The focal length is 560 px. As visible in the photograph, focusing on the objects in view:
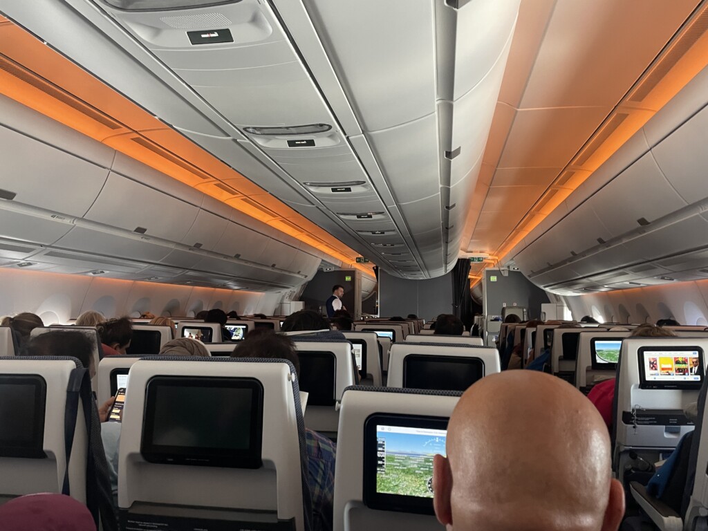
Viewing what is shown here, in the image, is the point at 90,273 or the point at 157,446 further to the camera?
the point at 90,273

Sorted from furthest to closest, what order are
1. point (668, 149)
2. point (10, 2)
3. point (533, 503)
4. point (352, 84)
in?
point (668, 149)
point (352, 84)
point (10, 2)
point (533, 503)

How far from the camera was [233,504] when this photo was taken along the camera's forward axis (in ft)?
7.23

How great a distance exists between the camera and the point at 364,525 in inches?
78.2

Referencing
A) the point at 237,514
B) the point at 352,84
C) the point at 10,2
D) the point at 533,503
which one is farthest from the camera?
the point at 352,84

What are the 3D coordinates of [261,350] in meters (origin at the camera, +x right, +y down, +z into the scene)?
(-0.53, 0.48, 3.22)

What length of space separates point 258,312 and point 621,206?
18.4m

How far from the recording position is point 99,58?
3557 mm

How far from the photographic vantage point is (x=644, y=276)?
12156 mm

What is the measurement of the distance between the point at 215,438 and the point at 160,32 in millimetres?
2243

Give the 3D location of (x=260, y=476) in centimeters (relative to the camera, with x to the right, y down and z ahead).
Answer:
(-36, 82, 219)

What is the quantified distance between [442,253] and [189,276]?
7.03 m

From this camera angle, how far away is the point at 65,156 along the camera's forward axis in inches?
262

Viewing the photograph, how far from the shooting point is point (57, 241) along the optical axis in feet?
27.0

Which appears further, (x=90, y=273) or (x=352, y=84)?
(x=90, y=273)

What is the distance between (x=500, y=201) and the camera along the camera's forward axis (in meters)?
13.2

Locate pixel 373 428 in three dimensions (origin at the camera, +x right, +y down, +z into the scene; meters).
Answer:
(0.07, 0.56, 1.95)

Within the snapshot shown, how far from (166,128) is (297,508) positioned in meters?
6.99

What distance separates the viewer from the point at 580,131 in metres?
8.09

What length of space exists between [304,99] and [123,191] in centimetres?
511

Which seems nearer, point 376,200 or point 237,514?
point 237,514

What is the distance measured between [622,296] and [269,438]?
17941 millimetres

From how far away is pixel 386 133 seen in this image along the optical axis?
16.3 feet
